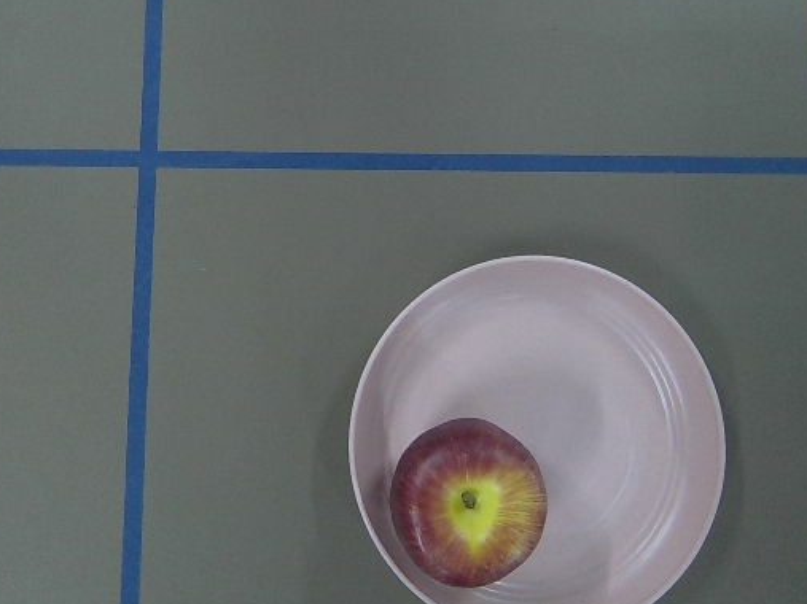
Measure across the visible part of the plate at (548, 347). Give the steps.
True size: about 20.1 cm
Endpoints: (349, 448), (725, 448)
Size in pixels = 725 - 349 = 376 px
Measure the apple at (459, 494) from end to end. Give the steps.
True size: about 7.4 cm
Endpoints: (410, 445), (525, 560)
Size in pixels = sqrt((525 - 410)^2 + (560 - 445)^2) = 163 px
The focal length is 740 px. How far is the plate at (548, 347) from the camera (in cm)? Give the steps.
Depth = focal length * true size / size in pixels = 740 * 20.1 / 376 = 39.6 cm
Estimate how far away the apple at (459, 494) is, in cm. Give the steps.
Depth = focal length * true size / size in pixels = 740 * 7.4 / 163 = 33.6 cm
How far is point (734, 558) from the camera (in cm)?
41.0
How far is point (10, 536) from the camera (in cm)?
40.3
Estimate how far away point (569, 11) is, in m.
0.445
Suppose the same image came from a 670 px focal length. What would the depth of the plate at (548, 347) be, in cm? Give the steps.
Depth = focal length * true size / size in pixels = 670 * 20.1 / 376 = 35.8 cm
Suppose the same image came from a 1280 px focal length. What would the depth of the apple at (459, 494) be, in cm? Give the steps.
Depth = focal length * true size / size in pixels = 1280 * 7.4 / 163 = 58.1 cm
